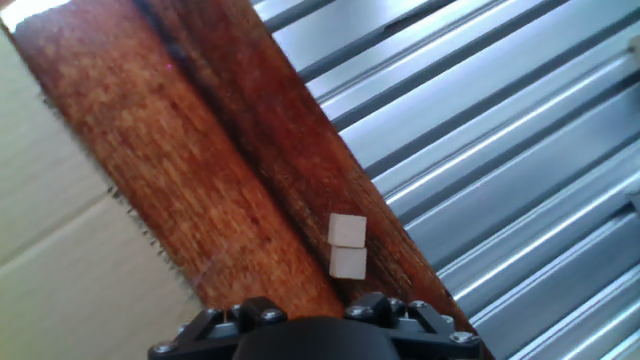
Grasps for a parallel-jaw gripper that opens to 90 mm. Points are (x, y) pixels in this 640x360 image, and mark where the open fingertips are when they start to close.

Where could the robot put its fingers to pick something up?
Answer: [[311, 242], [377, 243]]

